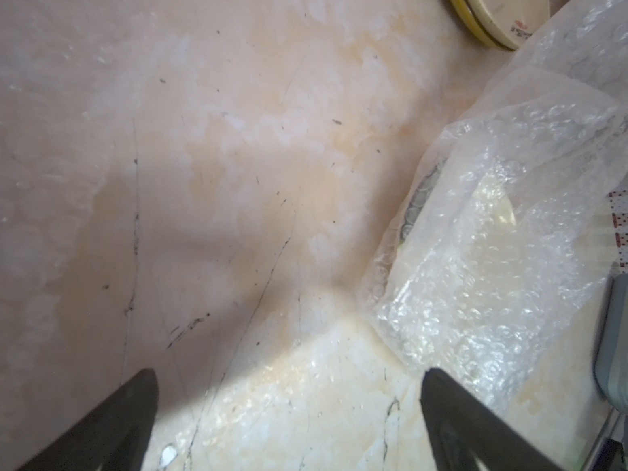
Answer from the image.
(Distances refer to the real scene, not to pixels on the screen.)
Point [272, 117] and point [230, 406] are 128 mm apart.
Of point [380, 173] and point [50, 106], the one in front from the camera's view is point [50, 106].
The estimated depth of point [147, 86] from the camera is 104 mm.
